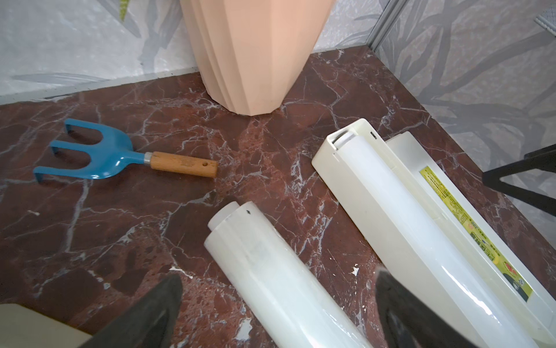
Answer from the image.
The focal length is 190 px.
the blue garden fork located at x=111, y=154 offset from the fingertips along pointing direction (millimetres) = 158
the flower pot located at x=253, y=39 offset from the fingertips along pointing direction (millimetres) = 186
the flower pot located at x=253, y=39 alignment move from the tool axis (millimetres; positive means right and up) = -25, +114
